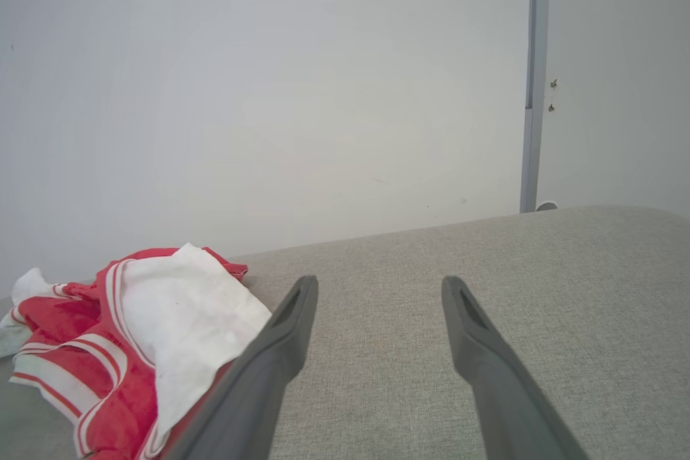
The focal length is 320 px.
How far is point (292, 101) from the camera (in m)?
0.488
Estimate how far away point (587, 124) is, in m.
0.551
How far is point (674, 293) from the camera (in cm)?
24.0
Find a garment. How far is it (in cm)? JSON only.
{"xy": [158, 329], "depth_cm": 20.3}
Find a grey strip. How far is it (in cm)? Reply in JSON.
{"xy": [533, 78], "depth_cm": 51.1}
